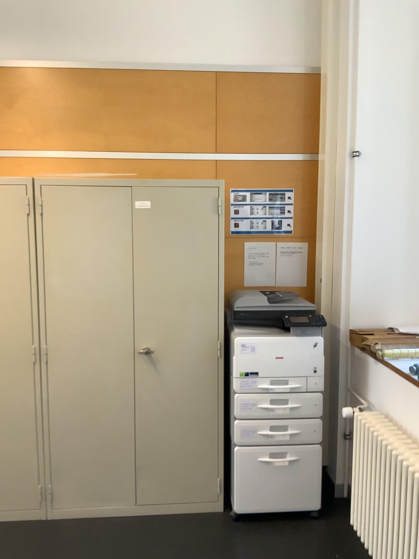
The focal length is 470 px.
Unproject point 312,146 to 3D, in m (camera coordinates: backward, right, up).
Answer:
(-3.06, 0.68, 0.83)

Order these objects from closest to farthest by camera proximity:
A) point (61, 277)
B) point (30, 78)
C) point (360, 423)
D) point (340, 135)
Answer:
point (360, 423)
point (61, 277)
point (340, 135)
point (30, 78)

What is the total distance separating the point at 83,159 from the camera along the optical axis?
9.73 feet

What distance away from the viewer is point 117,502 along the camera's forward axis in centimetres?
267

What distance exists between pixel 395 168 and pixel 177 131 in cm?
136

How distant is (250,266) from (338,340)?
2.41 ft

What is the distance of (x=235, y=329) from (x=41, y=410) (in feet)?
3.83

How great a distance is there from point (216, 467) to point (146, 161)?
75.5 inches

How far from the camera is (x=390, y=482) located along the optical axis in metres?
1.92

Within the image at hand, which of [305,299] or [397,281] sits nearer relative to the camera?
[397,281]

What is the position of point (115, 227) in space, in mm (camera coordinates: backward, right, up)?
(-2521, -502, 250)

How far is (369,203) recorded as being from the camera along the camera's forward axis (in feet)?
8.96

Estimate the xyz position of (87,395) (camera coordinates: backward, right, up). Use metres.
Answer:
(-2.60, -0.68, -0.68)

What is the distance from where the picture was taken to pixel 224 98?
9.85 ft

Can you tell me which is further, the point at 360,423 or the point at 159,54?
the point at 159,54

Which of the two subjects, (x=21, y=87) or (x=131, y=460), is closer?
(x=131, y=460)

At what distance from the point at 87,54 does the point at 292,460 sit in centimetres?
272

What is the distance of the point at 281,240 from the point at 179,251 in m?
0.85

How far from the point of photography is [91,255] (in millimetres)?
2525

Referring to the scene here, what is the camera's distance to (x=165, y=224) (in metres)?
2.55

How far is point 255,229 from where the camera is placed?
3086 millimetres

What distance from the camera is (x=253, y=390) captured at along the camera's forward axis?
254cm

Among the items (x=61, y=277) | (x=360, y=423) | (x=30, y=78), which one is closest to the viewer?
(x=360, y=423)
